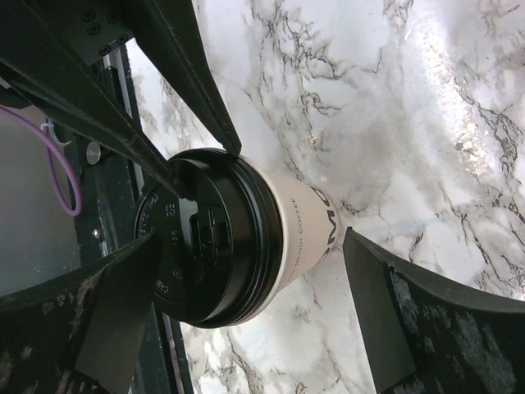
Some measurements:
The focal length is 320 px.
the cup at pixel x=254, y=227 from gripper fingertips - 1.4 cm.
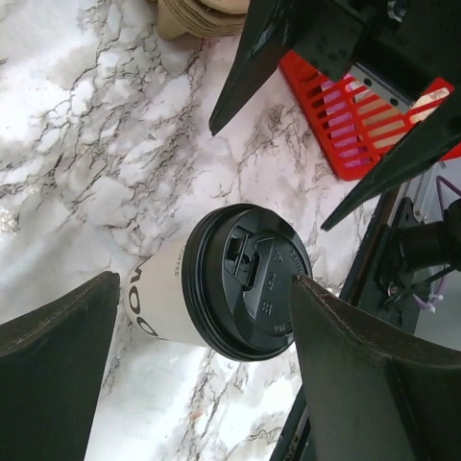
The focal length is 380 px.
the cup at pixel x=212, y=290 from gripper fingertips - 3.5 cm.
